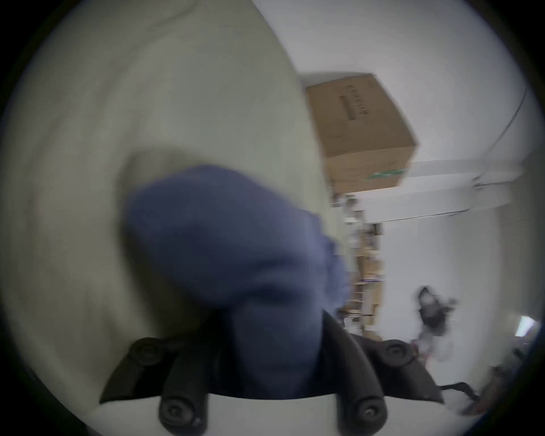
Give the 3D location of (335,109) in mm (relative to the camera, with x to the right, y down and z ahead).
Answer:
(350, -616, 729)

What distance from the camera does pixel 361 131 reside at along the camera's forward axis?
0.641 m

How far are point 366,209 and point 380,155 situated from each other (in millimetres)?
2877

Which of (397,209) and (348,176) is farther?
(397,209)

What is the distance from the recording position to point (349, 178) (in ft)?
2.693

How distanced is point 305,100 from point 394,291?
3773 millimetres

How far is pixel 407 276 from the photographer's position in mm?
2523

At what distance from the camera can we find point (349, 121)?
2.226ft

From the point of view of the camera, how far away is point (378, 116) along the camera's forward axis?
607 millimetres

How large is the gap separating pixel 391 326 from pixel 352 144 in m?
3.912

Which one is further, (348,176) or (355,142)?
(348,176)

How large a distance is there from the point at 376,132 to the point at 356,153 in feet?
0.562

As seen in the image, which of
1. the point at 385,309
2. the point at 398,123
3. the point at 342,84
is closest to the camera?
the point at 398,123

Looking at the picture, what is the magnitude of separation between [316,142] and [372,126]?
0.315m

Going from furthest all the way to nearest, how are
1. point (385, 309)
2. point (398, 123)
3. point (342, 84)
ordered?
point (385, 309) → point (342, 84) → point (398, 123)

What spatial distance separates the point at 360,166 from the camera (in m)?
0.694

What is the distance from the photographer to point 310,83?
776 millimetres

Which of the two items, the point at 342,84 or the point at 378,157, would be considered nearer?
the point at 378,157

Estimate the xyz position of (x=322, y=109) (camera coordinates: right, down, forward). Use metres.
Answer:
(0.283, -0.628, 0.764)

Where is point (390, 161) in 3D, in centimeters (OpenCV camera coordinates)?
(56.8, -27.7, 61.5)

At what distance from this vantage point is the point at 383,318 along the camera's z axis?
98.76 inches

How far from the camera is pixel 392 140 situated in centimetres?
56.0

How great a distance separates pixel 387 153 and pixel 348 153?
0.620ft
